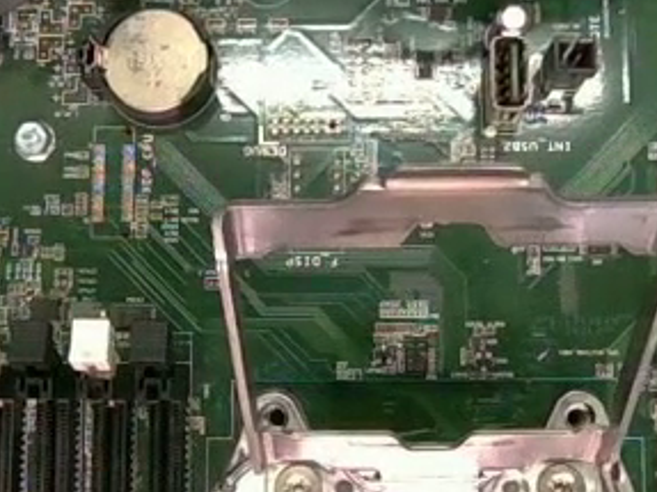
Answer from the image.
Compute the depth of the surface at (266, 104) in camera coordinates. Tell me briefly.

Somewhere near 176 millimeters.

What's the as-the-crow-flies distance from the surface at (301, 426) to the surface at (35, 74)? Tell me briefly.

Approximately 85 millimeters.

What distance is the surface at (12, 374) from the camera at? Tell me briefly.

Looks like 160 millimeters.

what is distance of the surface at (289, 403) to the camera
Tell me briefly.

Close to 165 millimeters.

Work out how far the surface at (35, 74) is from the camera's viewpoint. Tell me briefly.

Roughly 179 millimeters.

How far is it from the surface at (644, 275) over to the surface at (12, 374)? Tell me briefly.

Roughly 116 millimeters in a straight line.

